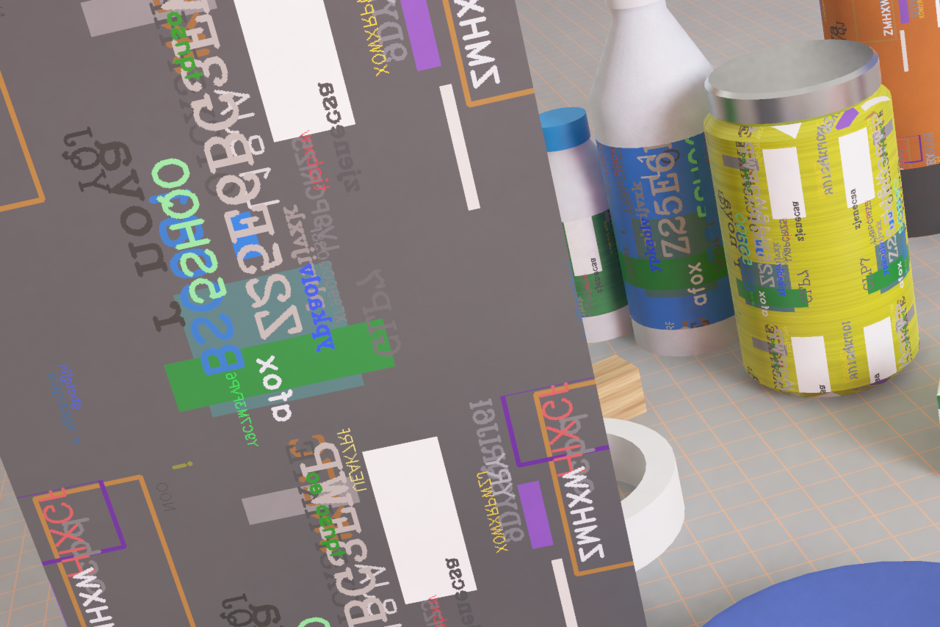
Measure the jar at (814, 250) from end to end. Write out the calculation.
Actual span ≈ 16.1 cm
Opposite edges: (789, 43), (833, 397)
Span in pixels = √((833 - 789)² + (397 - 43)²) = 357 px
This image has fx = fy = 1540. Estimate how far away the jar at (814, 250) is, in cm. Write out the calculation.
Distance = focal length × actual span / span in pixels = 1540 × 16.1 / 357 = 69.5 cm
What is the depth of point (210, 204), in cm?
46.1
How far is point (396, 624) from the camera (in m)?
0.522
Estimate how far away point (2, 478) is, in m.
0.818
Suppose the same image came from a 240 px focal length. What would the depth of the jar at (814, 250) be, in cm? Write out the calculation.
Distance = focal length × actual span / span in pixels = 240 × 16.1 / 357 = 10.8 cm
